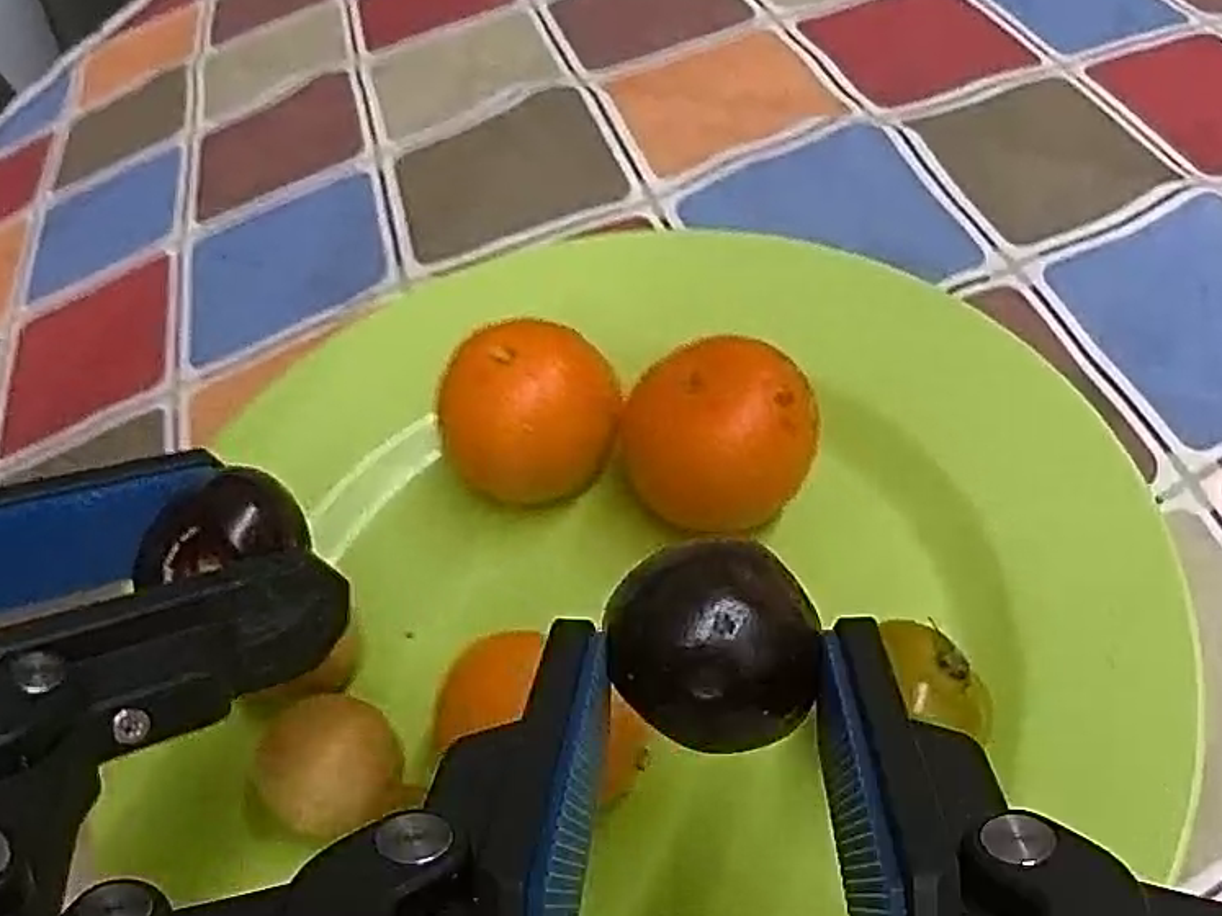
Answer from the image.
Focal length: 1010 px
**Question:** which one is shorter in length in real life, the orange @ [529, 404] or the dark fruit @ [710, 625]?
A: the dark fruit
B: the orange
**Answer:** A

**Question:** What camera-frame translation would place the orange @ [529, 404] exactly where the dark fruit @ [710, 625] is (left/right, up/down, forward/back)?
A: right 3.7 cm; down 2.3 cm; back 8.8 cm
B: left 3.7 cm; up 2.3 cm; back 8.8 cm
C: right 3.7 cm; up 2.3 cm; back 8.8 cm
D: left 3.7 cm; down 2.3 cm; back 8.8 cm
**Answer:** A

